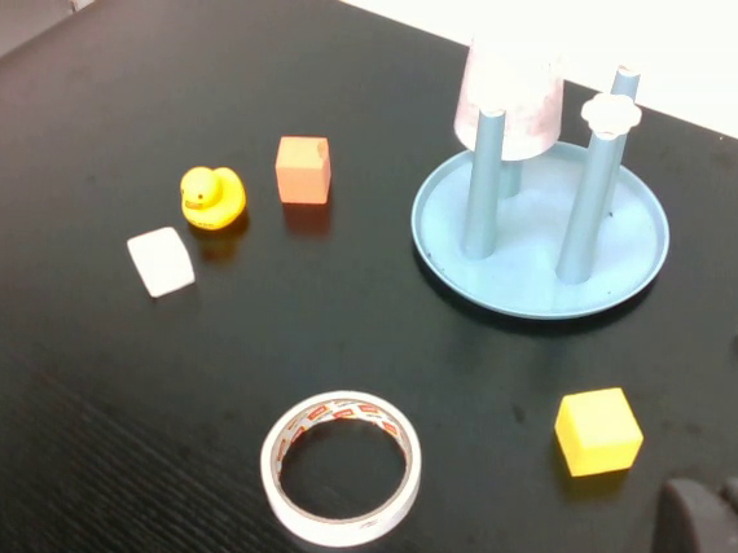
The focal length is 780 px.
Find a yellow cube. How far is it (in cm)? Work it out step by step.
Pixel: (597, 428)
Opposite edges: (592, 391), (605, 471)
Size in the image = sqrt((605 - 592)^2 + (471 - 391)^2) = 81 px
True size: about 4.7 cm
Depth = focal length * true size / size in the image = 780 * 4.7 / 81 = 45.3 cm
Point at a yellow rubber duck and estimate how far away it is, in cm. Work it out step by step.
Pixel: (214, 200)
Opposite edges: (181, 198), (245, 198)
Size in the image = 245 - 181 = 64 px
True size: about 4.8 cm
Depth = focal length * true size / size in the image = 780 * 4.8 / 64 = 58.5 cm
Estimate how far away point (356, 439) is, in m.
0.47
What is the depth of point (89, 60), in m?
0.77
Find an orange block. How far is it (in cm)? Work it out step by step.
Pixel: (303, 158)
Opposite edges: (303, 137), (303, 202)
Size in the image = 202 - 137 = 65 px
True size: about 5.2 cm
Depth = focal length * true size / size in the image = 780 * 5.2 / 65 = 62.4 cm
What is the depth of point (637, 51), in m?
0.68
